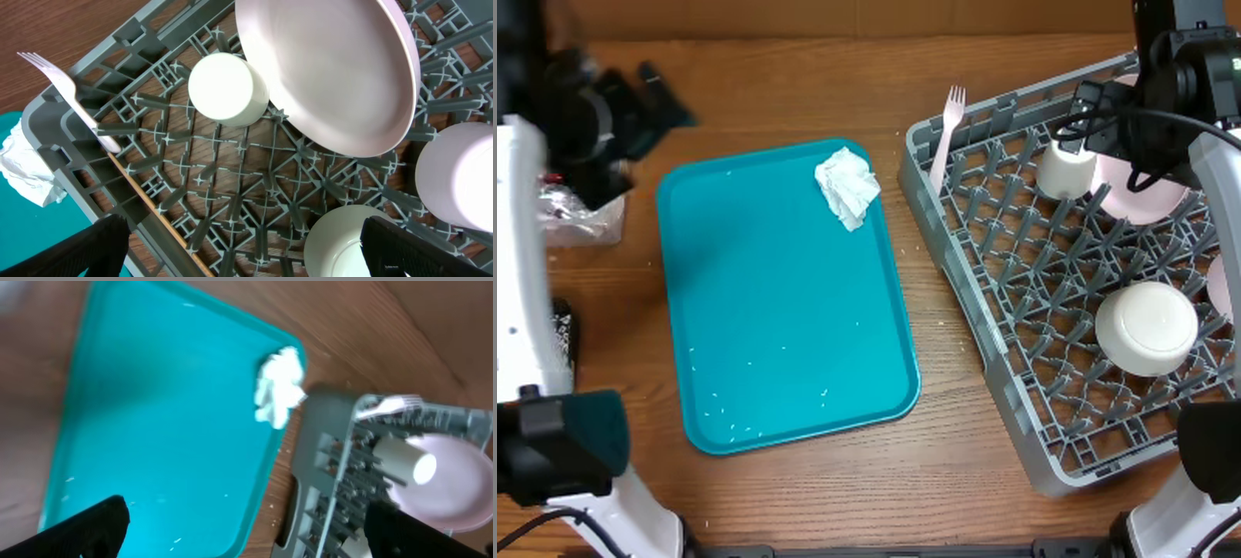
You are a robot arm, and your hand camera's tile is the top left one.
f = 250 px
### Verify: TCP axis passes within 4.5 cm of the cup at (223, 87).
Yes

### In image terms, is the fork at (62, 84) left of the end effector?
Yes

### If we only count the gripper's forward direction, how far is the cup at (223, 87) from the fingertips? A rough figure will do.
14 cm.

### Distance of the grey rack at (254, 177) from the gripper fingertips? A rough figure will do.
25 cm from the fingertips.

### If the gripper moves 24 cm in the direction it points, is it still short of the fork at (62, 84), or not?
No

